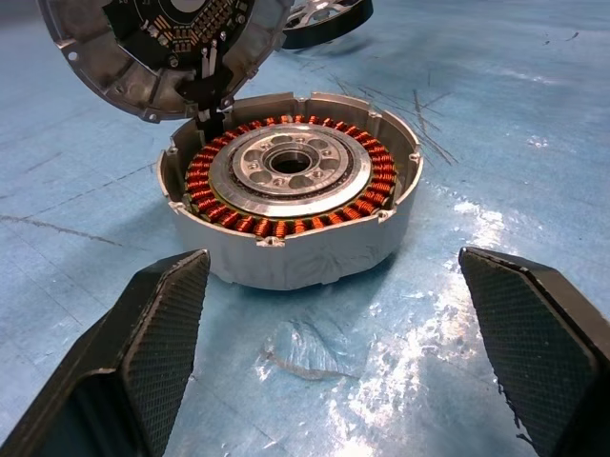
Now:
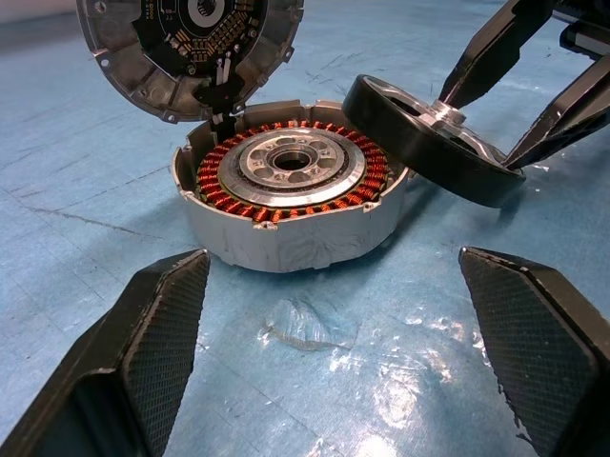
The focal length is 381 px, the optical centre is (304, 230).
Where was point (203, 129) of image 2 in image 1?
[189, 128]
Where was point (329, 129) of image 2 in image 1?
[326, 124]
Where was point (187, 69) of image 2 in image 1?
[168, 62]
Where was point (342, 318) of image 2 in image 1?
[349, 341]
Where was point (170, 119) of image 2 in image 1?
[151, 118]
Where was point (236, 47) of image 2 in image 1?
[223, 34]
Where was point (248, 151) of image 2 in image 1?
[241, 152]
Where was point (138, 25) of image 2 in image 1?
[110, 10]
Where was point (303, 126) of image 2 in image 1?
[298, 121]
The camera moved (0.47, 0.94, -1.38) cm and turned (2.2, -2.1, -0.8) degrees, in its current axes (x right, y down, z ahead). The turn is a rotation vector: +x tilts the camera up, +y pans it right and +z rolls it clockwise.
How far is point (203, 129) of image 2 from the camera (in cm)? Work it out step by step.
In image 1: (189, 128)
Lens distortion: small
Corrected for the turn = (189, 128) rotated by (-2.2, 2.1, 0.8) degrees = (206, 143)
Shift in y = 143 − 129 = 14 px
Pixels from centre = 143 − 230 = -87 px
Depth = (focal length × move down − pixels from centre × move ahead) ÷ shift = (381 × 0.94 − (-87) × (-1.38)) ÷ 14 = (358.14 − 120.06) ÷ 14 = 238.08 ÷ 14 = 17.0 cm
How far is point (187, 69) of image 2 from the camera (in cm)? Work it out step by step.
In image 1: (168, 62)
Lens distortion: small
Corrected for the turn = (168, 62) rotated by (-2.2, 2.1, 0.8) degrees = (188, 79)
Shift in y = 79 − 69 = 10 px
Pixels from centre = 79 − 230 = -151 px
Depth = (focal length × move down − pixels from centre × move ahead) ÷ shift = (381 × 0.94 − (-151) × (-1.38)) ÷ 10 = (358.14 − 208.38) ÷ 10 = 149.76 ÷ 10 = 15.0 cm
